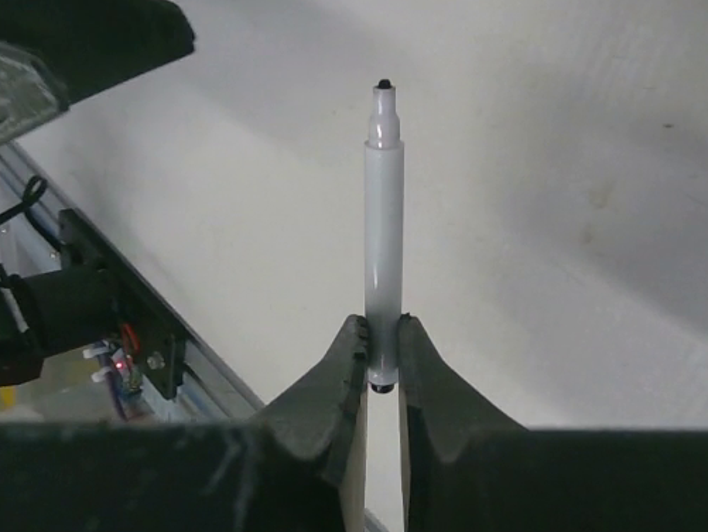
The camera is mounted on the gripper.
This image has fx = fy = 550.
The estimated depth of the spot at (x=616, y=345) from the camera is 17 cm.
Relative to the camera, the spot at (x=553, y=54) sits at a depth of 17 cm.
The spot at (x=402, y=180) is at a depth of 12 cm.
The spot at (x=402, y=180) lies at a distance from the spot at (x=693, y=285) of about 10 cm.
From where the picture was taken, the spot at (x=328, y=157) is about 25 cm away.
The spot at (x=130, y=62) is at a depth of 19 cm.
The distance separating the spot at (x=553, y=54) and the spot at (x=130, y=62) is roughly 14 cm.
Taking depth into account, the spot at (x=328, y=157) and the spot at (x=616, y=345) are 15 cm apart.
